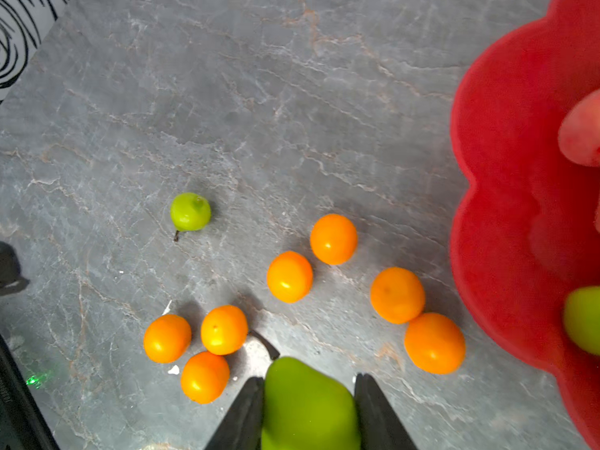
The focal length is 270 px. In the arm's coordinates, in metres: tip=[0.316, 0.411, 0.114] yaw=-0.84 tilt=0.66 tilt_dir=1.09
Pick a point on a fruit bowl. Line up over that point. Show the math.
Fruit bowl: pixel (529, 249)
Spot straight below the gripper: (311, 389)
Offset right in the image ≈ 0.112 m
Offset up in the image ≈ 0.054 m
Image right, in the arm's axes = (cos(yaw), sin(yaw)) = (cos(-0.84), sin(-0.84)) = (0.667, -0.745)
Image up, in the arm's axes = (-sin(yaw), cos(yaw)) = (0.745, 0.667)
Move = offset right × image right + offset up × image up = 0.112 × (0.667, -0.745) + 0.054 × (0.745, 0.667) = (0.115, -0.047) m
Target = tip + move = (0.316, 0.411) + (0.115, -0.047) = (0.431, 0.364) m
Length of the move = √(0.115² + (-0.047)²) = 0.124 m
Lined up before moving (within 0.02 m)? 0.124 ≥ 0.02, so no
